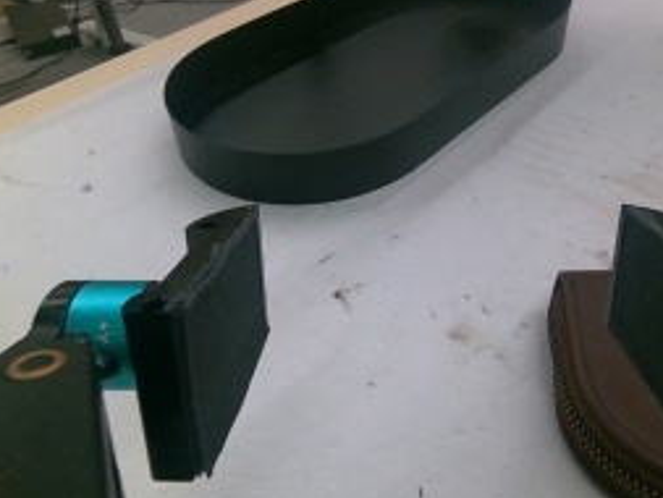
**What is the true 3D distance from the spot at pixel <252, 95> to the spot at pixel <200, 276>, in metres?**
0.293

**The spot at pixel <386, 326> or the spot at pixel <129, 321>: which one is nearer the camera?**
spot at pixel <129, 321>

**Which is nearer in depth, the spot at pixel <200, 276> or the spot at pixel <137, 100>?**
spot at pixel <200, 276>

